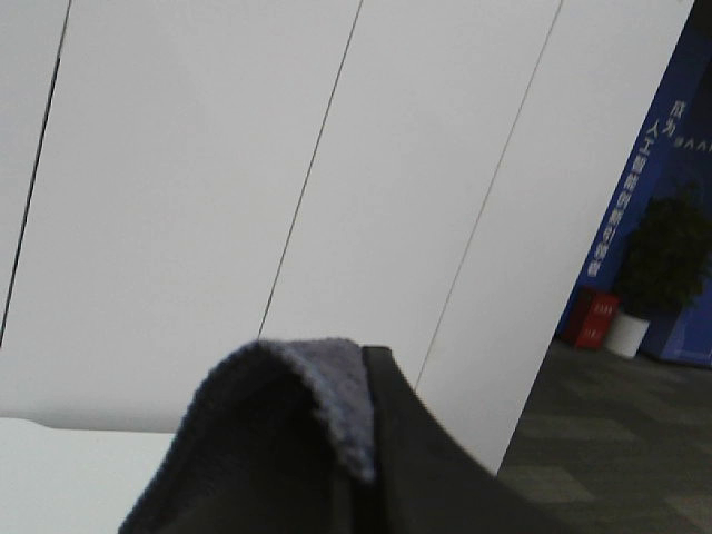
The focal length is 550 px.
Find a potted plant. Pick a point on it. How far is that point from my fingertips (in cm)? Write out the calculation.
Where the fingertips would meet: at (353, 387), depth: about 12.1 cm
Potted plant: at (656, 261), depth: about 498.2 cm
Ahead = object depth - fingertip depth = 498.2 - 12.1 = 486.1 cm
Right of the fingertips: about 272.5 cm
Down from the fingertips: about 13.9 cm
Straight-line distance = sqrt(ahead^2 + right^2 + down^2) = sqrt(486.1^2 + 272.5^2 + 13.9^2) = 557.4 cm
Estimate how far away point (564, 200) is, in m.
1.220
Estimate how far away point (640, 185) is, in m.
4.876
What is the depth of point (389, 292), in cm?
112.4
